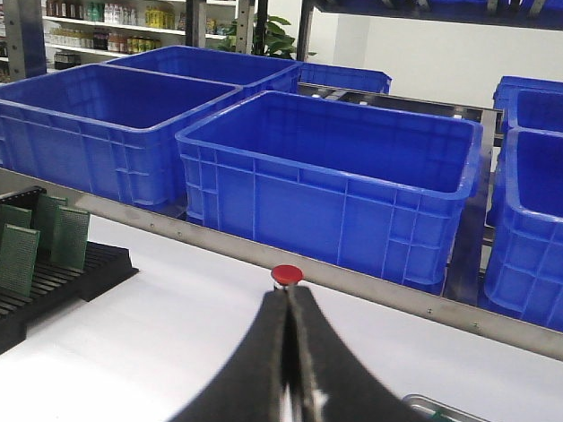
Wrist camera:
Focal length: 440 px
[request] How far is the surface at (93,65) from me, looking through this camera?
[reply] 106.1 centimetres
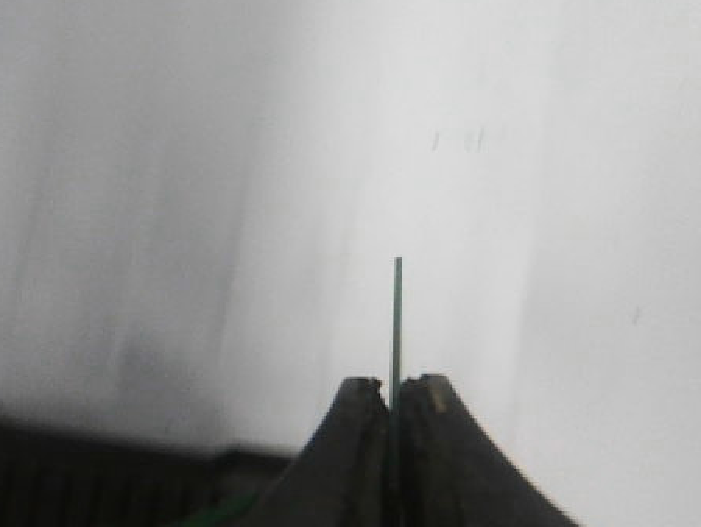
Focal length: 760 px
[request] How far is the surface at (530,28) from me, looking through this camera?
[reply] 28.8 centimetres
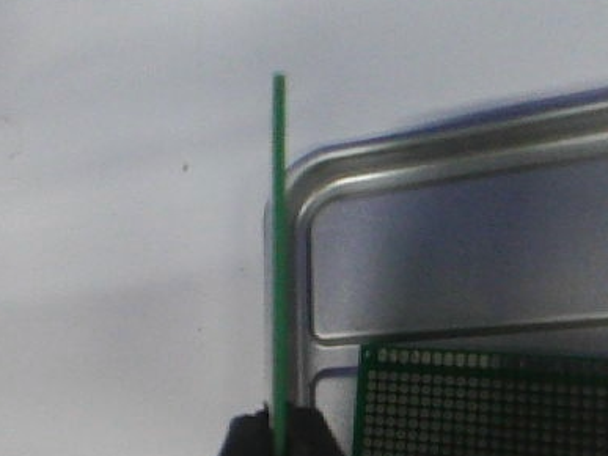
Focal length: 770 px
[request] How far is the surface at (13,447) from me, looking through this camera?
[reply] 22.2 centimetres
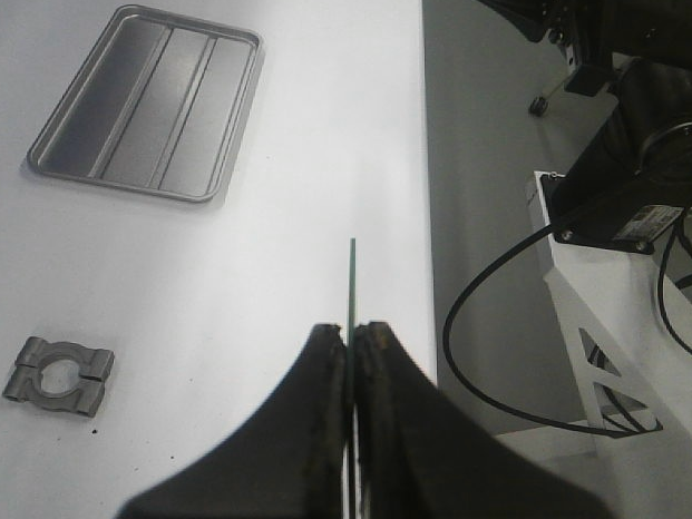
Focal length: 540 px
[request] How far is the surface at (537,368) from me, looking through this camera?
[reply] 119.8 centimetres
